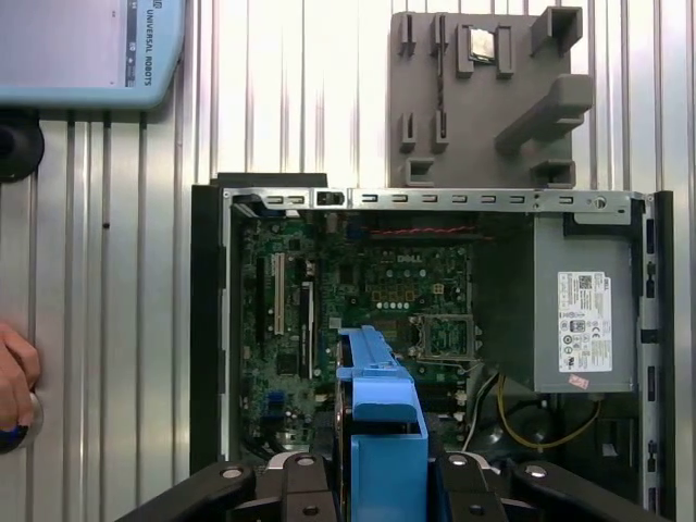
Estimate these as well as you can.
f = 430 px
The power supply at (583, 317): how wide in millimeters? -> 154 millimetres
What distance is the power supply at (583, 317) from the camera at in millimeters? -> 333 millimetres
